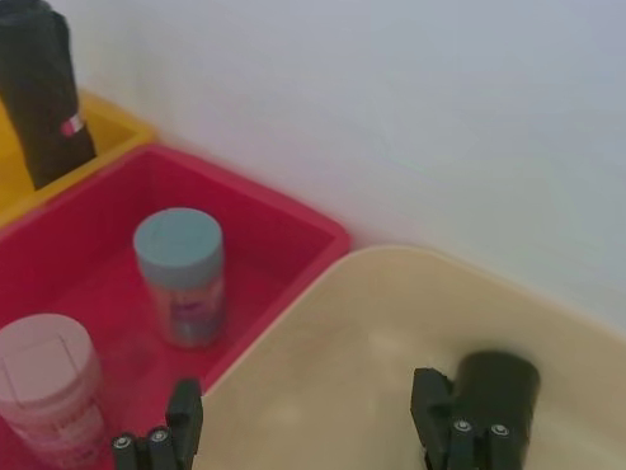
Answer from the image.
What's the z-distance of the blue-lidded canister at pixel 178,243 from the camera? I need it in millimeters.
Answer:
277 mm or so.
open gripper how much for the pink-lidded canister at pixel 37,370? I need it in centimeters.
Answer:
4.6 cm
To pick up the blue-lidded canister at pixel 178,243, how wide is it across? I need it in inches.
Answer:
Approximately 1.7 in.
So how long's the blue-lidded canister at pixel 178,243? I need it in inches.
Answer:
3.4 in end to end.
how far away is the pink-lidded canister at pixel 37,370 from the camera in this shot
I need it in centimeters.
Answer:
The depth is 21.9 cm.
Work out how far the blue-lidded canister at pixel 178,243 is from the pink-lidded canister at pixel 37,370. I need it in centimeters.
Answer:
Just about 9.8 cm.
